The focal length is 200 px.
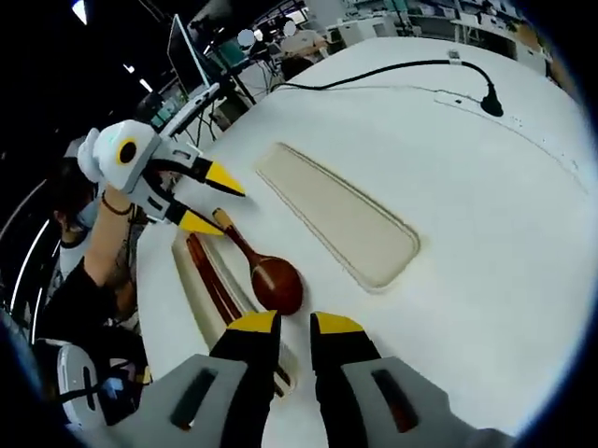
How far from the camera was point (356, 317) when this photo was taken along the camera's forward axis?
12.2cm

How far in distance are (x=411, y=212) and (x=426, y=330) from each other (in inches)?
3.66

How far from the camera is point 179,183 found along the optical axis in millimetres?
443

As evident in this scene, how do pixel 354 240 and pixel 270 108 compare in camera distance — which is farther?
pixel 270 108

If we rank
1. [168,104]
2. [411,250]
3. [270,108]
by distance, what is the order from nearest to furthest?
[411,250]
[270,108]
[168,104]

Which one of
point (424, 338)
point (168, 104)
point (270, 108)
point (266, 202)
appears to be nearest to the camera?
point (424, 338)

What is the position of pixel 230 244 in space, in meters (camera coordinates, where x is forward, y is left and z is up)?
(0.221, 0.076, -0.025)

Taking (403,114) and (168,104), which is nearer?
(403,114)

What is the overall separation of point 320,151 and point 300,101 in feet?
0.685

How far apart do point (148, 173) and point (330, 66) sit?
0.539 meters

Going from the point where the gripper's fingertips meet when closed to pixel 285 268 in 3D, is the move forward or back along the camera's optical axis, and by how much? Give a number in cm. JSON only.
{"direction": "forward", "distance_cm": 2.9}

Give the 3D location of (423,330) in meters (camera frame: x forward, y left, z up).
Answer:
(0.095, -0.084, -0.071)

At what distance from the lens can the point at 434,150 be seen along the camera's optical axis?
0.157m

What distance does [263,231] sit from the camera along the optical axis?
209 millimetres

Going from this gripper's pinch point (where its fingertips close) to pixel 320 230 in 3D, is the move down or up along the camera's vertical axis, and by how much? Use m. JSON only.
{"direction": "up", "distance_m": 0.049}

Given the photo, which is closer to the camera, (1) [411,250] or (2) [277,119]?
(1) [411,250]

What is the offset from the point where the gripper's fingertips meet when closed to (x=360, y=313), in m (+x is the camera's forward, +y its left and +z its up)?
(-0.005, -0.034, -0.008)

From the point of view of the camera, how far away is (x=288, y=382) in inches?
4.49

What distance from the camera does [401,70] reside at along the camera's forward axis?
0.271 m

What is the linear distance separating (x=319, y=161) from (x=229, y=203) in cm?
13.7

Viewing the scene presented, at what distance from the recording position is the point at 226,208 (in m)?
0.264

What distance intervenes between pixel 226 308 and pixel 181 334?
89 mm

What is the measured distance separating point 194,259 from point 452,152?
33.0 cm

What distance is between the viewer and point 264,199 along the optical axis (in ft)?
0.770

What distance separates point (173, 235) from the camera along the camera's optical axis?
1.027 ft

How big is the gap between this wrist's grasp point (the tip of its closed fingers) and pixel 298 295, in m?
0.019

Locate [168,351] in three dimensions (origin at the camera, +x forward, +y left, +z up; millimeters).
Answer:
(180, 169, -172)
